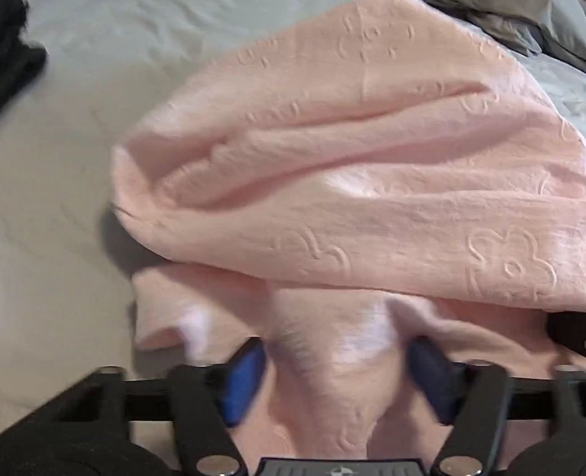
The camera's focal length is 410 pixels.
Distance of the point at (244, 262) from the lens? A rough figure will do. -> 7 inches
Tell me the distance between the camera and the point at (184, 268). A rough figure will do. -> 7 inches
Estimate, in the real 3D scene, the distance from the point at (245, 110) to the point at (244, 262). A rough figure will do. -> 3 inches
